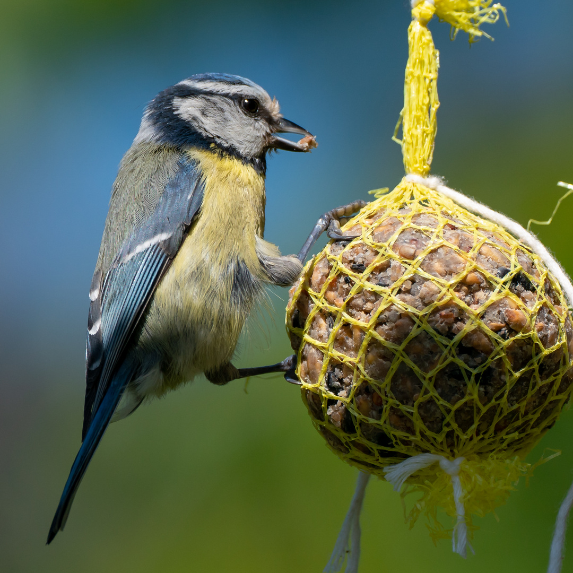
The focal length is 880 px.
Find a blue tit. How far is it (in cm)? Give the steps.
Location: (185, 252)
Edge pixels: (48, 541), (247, 80)
Apparent size = sqrt((247 - 48)**2 + (541 - 80)**2) = 502 px
Physical size ~ 10.9 cm
Distance from the camera = focal length * physical size / apparent size = 880 * 10.9 / 502 = 19.1 cm
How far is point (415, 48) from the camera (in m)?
0.167
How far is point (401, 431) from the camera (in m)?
0.150
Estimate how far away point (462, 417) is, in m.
0.148
